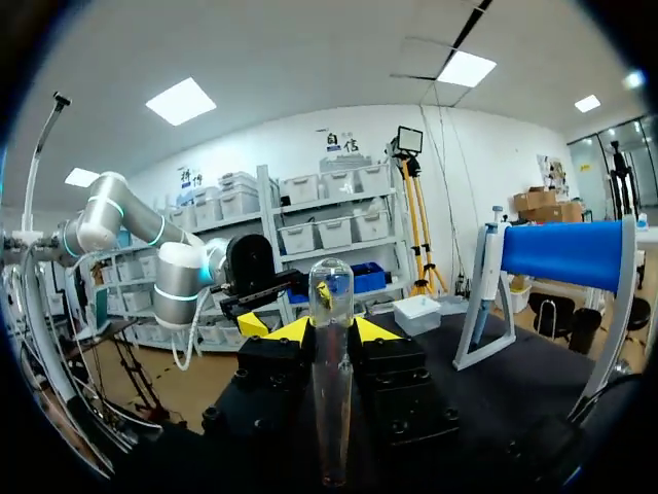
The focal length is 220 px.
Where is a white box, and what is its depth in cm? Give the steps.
Pixel: (334, 231)
Edge pixels: (320, 235), (351, 230)
Apparent span = √((351 - 320)² + (235 - 230)²) = 31 px
Actual span ≈ 26.0 cm
Distance = focal length × actual span / apparent span = 220 × 26.0 / 31 = 184.5 cm
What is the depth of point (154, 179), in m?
2.363
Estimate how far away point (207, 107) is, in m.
1.684
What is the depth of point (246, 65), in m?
1.329
